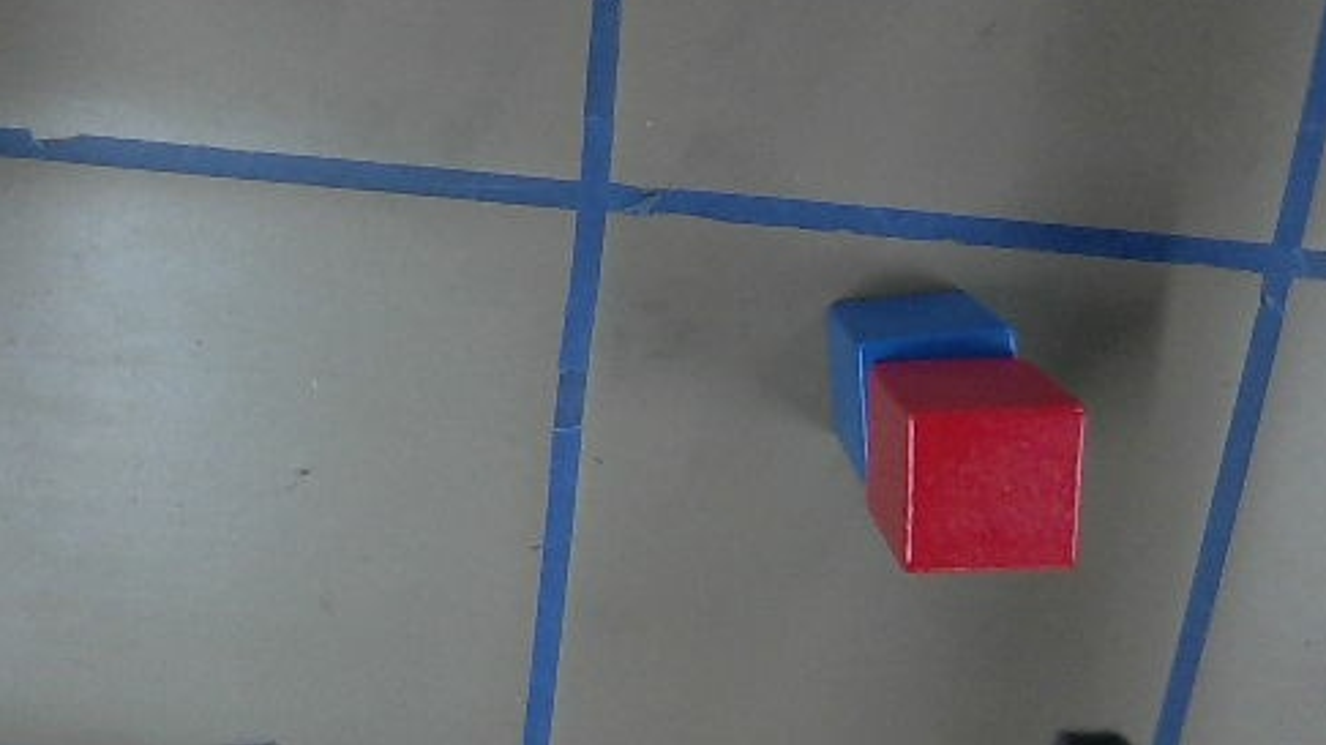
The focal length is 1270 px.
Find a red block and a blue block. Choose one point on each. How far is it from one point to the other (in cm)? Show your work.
Red block: pixel (975, 440), depth ≈ 34.6 cm
Blue block: pixel (920, 326), depth ≈ 40.2 cm
Difference in the image plane ≈ 3.1 cm
Depth difference = 40.2 - 34.6 = 5.6 cm
Straight-line distance = √(difference in the image plane² + depth difference²) = √(3.1² + 5.6²) = 6.4 cm
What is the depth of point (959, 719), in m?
0.47
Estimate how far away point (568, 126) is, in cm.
42.2
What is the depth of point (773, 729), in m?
0.48
